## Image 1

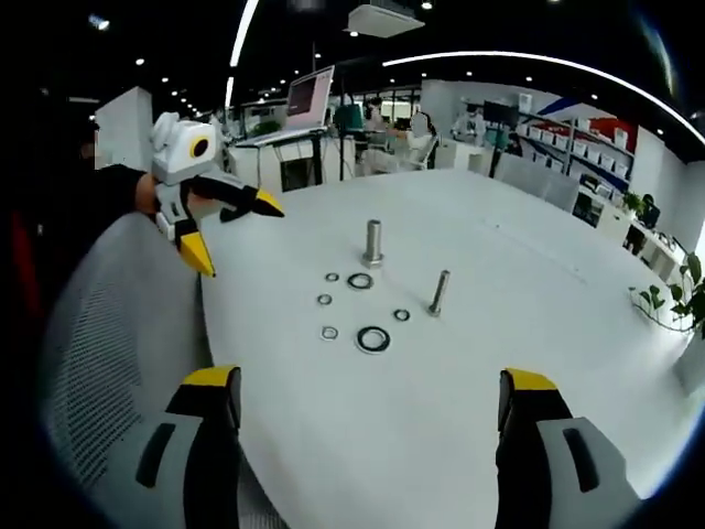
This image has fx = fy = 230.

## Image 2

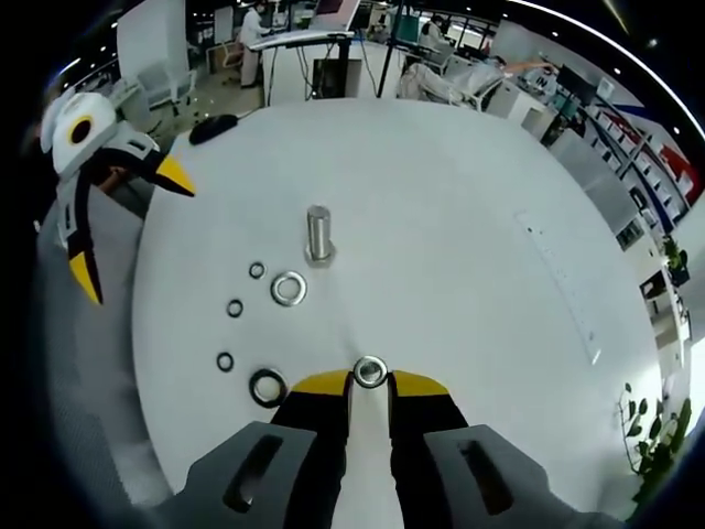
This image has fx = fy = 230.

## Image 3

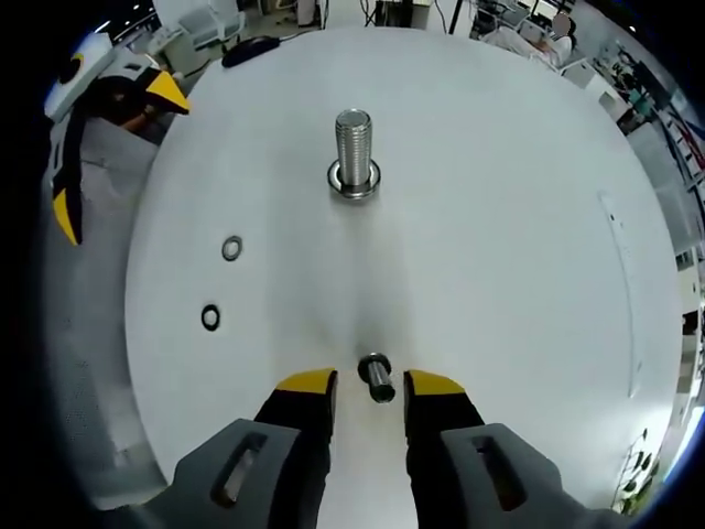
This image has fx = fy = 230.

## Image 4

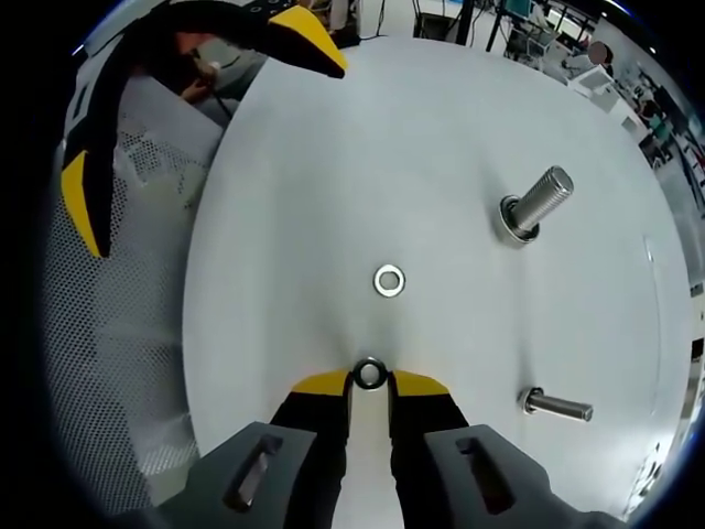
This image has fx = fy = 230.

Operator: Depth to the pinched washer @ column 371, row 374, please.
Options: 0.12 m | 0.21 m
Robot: 0.12 m
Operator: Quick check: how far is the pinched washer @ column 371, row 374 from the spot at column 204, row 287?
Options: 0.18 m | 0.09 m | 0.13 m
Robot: 0.13 m
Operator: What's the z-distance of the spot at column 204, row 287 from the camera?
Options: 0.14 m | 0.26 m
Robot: 0.14 m
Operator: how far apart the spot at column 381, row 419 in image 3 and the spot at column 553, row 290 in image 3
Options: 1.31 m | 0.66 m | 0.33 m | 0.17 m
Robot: 0.17 m
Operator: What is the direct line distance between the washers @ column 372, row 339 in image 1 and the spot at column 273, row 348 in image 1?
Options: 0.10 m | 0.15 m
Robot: 0.10 m
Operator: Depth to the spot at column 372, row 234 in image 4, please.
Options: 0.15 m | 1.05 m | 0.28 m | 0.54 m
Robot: 0.15 m
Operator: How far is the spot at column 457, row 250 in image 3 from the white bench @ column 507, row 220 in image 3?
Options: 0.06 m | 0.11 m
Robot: 0.06 m
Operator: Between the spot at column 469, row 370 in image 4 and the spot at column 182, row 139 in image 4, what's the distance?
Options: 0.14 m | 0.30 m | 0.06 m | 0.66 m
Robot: 0.30 m
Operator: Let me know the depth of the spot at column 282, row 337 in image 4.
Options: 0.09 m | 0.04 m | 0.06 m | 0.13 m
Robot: 0.13 m
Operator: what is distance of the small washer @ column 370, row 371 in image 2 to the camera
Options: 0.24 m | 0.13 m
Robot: 0.13 m
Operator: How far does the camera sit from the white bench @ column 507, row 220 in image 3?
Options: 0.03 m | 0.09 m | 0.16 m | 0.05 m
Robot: 0.16 m
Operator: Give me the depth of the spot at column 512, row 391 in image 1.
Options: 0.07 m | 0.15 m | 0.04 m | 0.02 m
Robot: 0.07 m
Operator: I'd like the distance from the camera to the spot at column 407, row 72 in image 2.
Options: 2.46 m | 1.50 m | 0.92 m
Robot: 1.50 m
